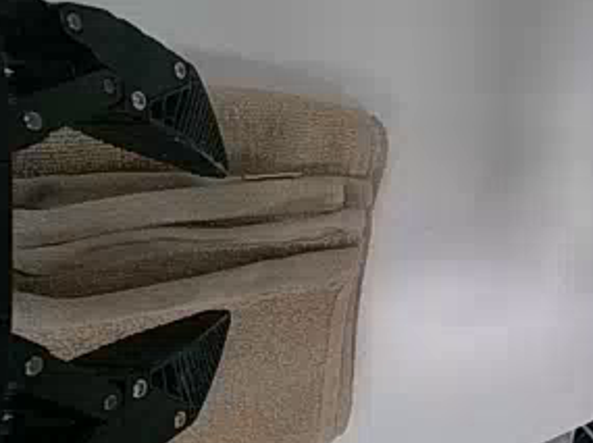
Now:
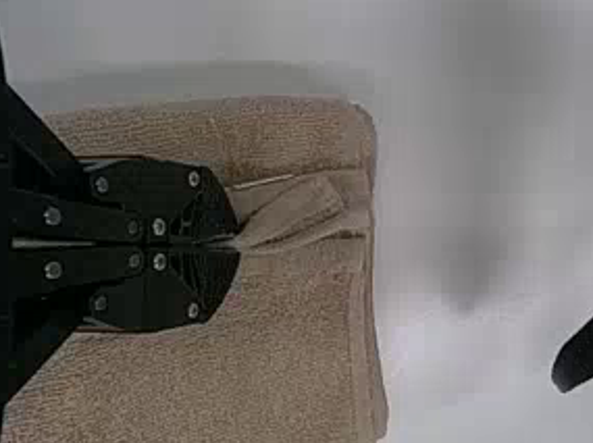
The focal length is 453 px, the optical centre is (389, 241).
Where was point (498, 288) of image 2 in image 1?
[521, 190]
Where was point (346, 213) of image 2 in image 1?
moved
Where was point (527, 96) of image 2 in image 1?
out of view
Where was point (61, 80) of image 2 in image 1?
out of view
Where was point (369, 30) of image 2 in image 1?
out of view
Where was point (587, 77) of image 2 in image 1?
out of view
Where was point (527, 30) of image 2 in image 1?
out of view
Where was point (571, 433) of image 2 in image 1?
out of view
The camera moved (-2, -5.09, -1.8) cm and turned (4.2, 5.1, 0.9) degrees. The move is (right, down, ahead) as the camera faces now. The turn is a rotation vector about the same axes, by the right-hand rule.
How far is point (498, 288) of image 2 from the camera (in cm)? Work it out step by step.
Match in image 1: (521, 190)
Lens distortion: small
Without the rotation = (521, 190) rotated by (-4.2, -5.1, -0.9) degrees = (477, 222)
Disparity in y = 222 - 288 = -66 px
Pixels from centre = 222 - 241 = -19 px
Depth = (focal length · move down - pixels from centre · move ahead) / disparity = (453 · (-5.09) - (-19) · (-1.8)) / (-66) = (-2305.77 - 34.2) / (-66) = -2339.97 / (-66) = 35.5 cm
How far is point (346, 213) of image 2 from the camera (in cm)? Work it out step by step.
Match in image 1: it moved, so can't triangulate
Depth ≈ 25.0 cm
